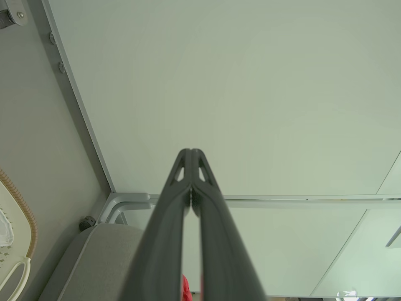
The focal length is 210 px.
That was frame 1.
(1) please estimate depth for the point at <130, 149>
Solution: about 78.3 centimetres
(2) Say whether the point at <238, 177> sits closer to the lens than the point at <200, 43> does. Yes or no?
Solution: no
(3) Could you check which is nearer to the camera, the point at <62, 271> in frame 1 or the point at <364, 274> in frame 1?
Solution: the point at <62, 271> in frame 1
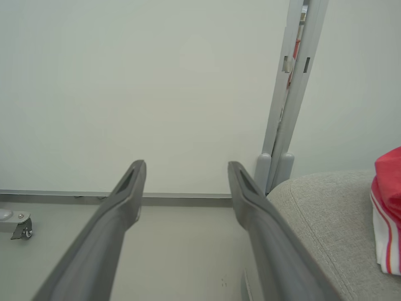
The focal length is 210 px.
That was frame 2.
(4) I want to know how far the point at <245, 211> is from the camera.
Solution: about 8.6 centimetres
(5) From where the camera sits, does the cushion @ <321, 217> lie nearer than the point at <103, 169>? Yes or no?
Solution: yes
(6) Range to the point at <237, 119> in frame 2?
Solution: about 58.3 centimetres
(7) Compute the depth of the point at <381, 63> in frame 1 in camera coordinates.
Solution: about 57.2 centimetres
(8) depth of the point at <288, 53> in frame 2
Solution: about 51.5 centimetres
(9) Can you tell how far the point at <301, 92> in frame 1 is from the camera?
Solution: about 63.3 centimetres
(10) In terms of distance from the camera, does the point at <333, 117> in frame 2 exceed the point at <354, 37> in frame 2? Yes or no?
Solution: yes
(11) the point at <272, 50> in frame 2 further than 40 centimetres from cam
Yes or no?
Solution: yes
